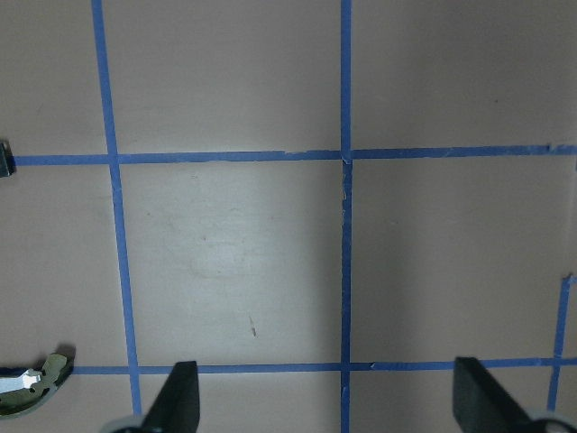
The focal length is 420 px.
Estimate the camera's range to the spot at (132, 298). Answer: The depth is 0.462 metres.
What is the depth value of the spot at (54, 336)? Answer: 0.471 metres, roughly.
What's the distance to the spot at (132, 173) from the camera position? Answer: Maybe 0.434 metres.
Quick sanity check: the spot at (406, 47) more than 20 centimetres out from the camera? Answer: yes
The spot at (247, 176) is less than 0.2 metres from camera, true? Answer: no
